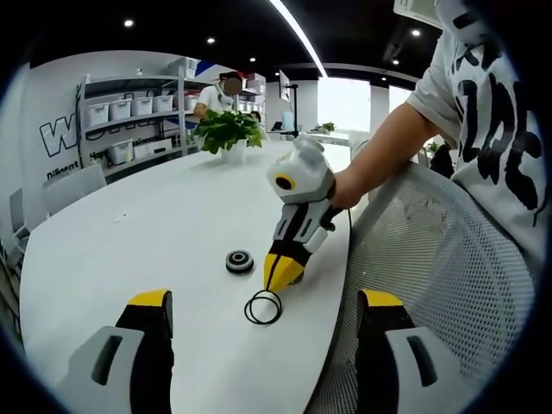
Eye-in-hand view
In the comparison between the spot at pixel (x=249, y=329) and the wheel near (x=239, y=262), the closer to the camera is the spot at pixel (x=249, y=329).
Of the spot at pixel (x=348, y=119) and the potted plant near (x=226, y=128), the one with the larger depth is the spot at pixel (x=348, y=119).
Seen from the camera, of the spot at pixel (x=143, y=264) and the spot at pixel (x=187, y=147) the further one is the spot at pixel (x=187, y=147).
Checking the spot at pixel (x=275, y=156) against the spot at pixel (x=348, y=341), the one with less depth is the spot at pixel (x=348, y=341).
The distance between the lens and the spot at pixel (x=155, y=197) is 55.5 cm.
The straight-line distance between the wheel near (x=239, y=262) and the potted plant near (x=226, y=128) is 75.7 cm.
The direct distance between the spot at pixel (x=348, y=119) and the spot at pixel (x=143, y=264) works out to 559.2 cm.
The straight-line distance between the spot at pixel (x=275, y=156) and the spot at pixel (x=249, y=329) is 101.2 cm.
